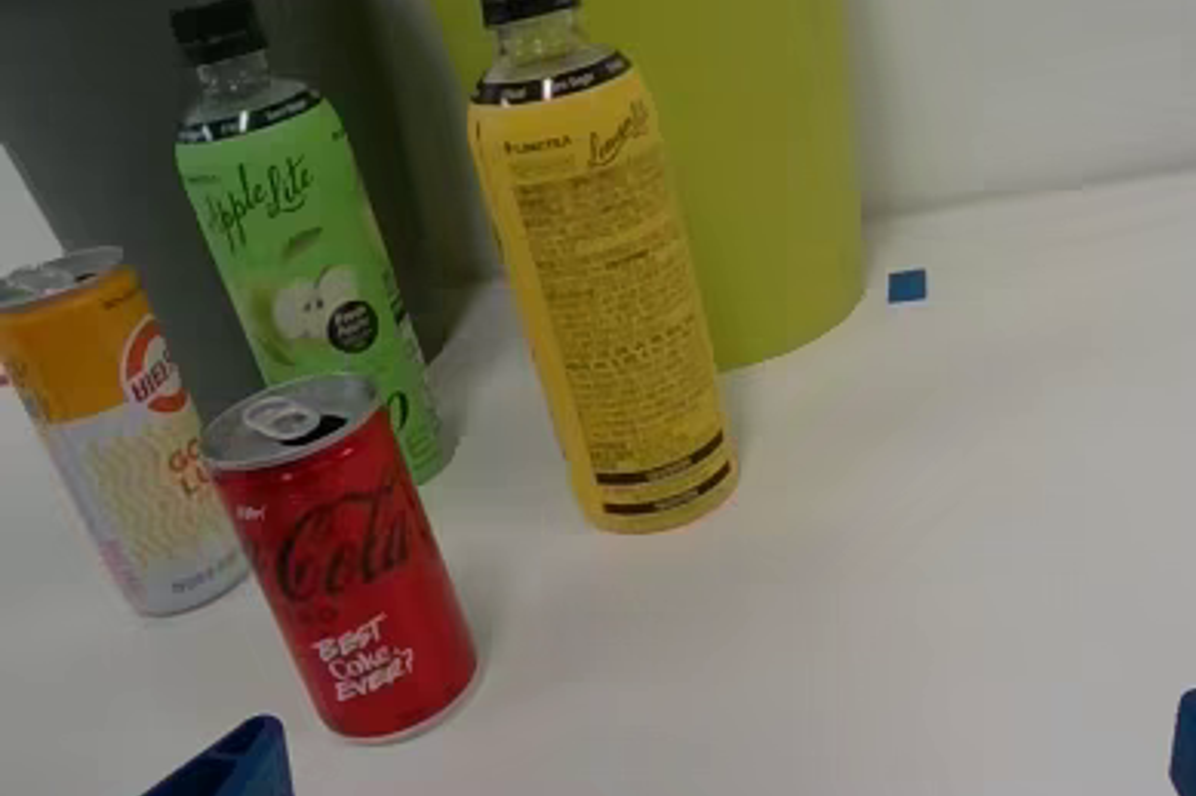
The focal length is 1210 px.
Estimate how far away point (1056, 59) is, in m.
0.65
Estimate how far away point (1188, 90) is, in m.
0.66
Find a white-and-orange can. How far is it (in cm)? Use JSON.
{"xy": [84, 348], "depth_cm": 41.4}
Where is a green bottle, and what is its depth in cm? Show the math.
Location: (278, 192)
Edge pixels: (222, 273), (372, 220)
Size in the image = √((372 - 222)² + (273 - 220)²) = 159 px
Real size ≈ 6.1 cm
Depth = focal length × real size / size in the image = 1210 × 6.1 / 159 = 46.4 cm
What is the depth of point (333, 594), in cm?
34.6
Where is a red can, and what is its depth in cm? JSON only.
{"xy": [324, 505], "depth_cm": 33.6}
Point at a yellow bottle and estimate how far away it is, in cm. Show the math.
Location: (570, 164)
Edge pixels: (506, 258), (676, 214)
Size in the image = √((676 - 506)² + (258 - 214)²) = 176 px
Real size ≈ 5.9 cm
Depth = focal length × real size / size in the image = 1210 × 5.9 / 176 = 40.6 cm
